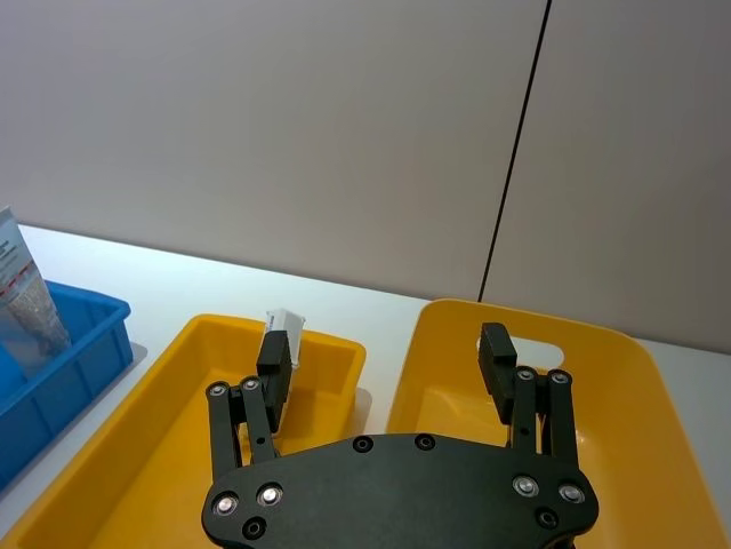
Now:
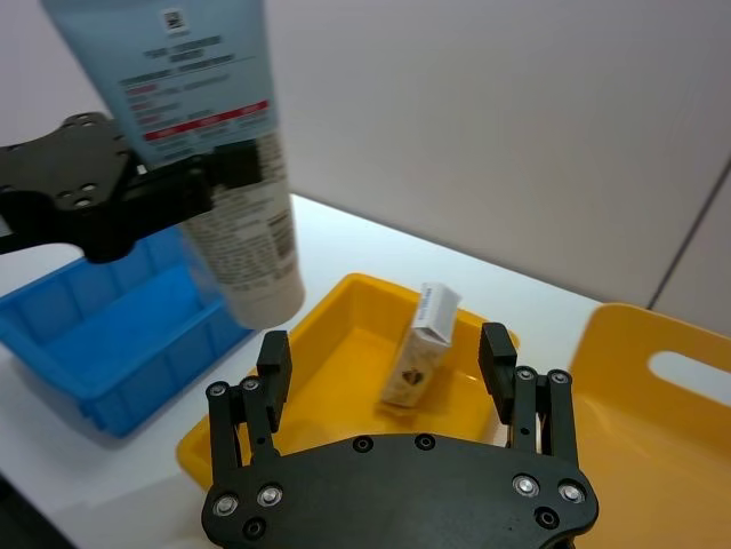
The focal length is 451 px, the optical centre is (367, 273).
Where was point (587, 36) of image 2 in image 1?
[379, 74]
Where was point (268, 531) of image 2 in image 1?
on the gripper
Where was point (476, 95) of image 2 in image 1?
[296, 130]
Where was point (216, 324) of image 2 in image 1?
[46, 396]
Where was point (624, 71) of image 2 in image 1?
[414, 102]
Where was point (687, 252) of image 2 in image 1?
[494, 248]
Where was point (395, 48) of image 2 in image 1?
[212, 91]
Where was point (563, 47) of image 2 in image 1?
[362, 84]
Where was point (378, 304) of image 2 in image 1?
[229, 341]
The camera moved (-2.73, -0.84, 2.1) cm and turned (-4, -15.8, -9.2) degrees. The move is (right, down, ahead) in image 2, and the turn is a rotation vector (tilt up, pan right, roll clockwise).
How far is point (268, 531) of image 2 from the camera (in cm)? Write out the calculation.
In image 1: it moves with the camera, so can't triangulate
Depth by eye: about 9.8 cm
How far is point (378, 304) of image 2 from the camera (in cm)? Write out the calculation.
In image 1: (229, 341)
Lens distortion: small
Corrected for the turn = (229, 341) rotated by (4, 15.8, 9.2) degrees = (351, 295)
Disparity in x = 351 - 378 = -27 px
Pixels from centre = 351 - 367 = -16 px
Depth = (focal length * move right - pixels from centre * move ahead) / disparity = (451 * (-2.73) - (-16) * 2.1) / (-27) = (-1231.23 - (-33.6)) / (-27) = -1197.63 / (-27) = 44.4 cm
